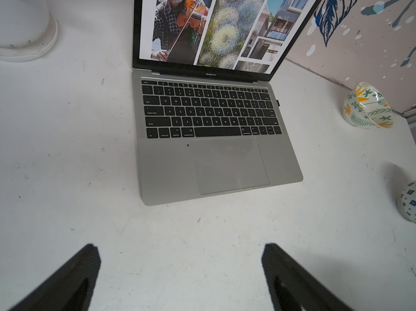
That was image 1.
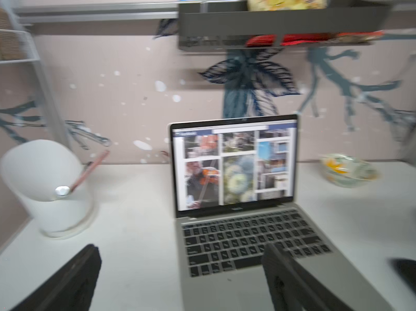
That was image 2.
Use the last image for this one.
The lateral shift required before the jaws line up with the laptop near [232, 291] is 8.3cm to the right.
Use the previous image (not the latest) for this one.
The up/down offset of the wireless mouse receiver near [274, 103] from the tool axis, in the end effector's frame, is 0.4cm up.
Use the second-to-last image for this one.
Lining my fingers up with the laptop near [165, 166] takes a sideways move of 2.6cm to the left.
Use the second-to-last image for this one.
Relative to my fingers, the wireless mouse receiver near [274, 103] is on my right.
